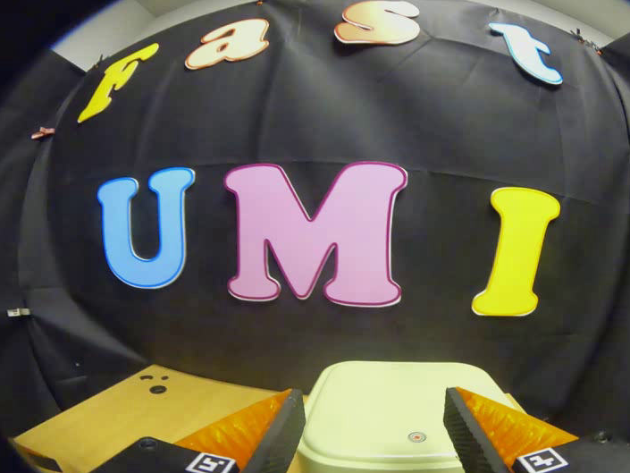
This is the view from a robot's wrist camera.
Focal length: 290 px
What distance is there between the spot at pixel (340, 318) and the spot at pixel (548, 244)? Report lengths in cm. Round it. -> 46
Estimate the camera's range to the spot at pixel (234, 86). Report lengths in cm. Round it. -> 53
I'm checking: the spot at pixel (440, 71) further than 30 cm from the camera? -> yes
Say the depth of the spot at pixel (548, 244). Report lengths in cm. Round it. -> 43
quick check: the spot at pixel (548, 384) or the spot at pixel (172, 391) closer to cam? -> spot at pixel (548, 384)
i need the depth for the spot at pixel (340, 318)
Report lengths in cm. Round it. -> 54
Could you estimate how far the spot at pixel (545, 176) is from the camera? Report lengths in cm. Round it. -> 42
